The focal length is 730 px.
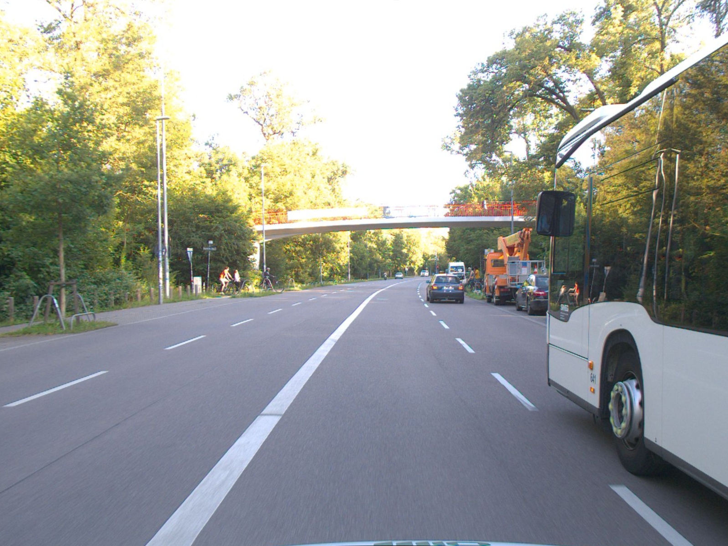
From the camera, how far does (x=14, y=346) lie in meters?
15.3

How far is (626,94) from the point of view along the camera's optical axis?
6204 mm

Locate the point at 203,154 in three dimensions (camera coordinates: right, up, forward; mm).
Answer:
(-16626, 11661, 76599)

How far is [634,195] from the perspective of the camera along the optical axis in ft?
18.7

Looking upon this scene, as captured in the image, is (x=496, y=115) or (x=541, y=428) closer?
(x=541, y=428)

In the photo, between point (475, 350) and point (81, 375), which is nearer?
point (81, 375)

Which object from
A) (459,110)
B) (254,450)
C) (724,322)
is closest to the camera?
(724,322)

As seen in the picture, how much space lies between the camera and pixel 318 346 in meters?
14.9

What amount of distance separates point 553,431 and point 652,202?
8.64ft

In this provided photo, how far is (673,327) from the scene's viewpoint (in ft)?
15.9

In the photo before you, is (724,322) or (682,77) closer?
(724,322)

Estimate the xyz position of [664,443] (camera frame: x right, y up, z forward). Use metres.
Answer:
(2.07, -1.12, 4.99)

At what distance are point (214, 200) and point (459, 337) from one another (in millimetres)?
43688

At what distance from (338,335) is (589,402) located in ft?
35.5

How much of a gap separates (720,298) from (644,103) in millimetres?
1669

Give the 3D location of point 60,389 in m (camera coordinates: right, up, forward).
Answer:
(-3.90, -1.43, 9.63)

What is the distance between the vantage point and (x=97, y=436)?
22.4ft

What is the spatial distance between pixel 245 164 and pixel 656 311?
74.6m

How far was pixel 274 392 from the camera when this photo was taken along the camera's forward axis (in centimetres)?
920

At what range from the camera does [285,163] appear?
75.8 m

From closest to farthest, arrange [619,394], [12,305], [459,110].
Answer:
[619,394] < [12,305] < [459,110]

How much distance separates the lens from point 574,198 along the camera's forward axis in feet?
24.1

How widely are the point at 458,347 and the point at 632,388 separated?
30.0ft
